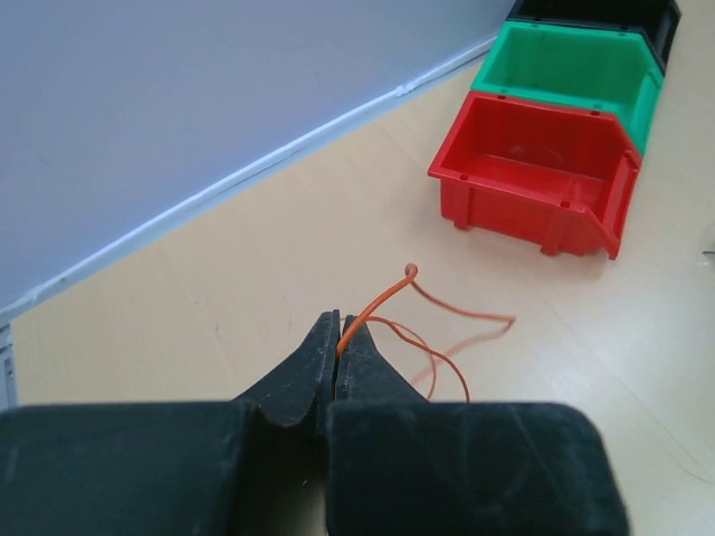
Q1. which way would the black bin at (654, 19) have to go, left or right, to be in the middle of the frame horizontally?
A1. Left.

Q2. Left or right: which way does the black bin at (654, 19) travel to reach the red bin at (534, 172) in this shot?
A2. Left.

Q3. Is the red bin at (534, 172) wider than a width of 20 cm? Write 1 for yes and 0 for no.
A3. 0

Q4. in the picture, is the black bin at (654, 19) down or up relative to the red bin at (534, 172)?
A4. Up.

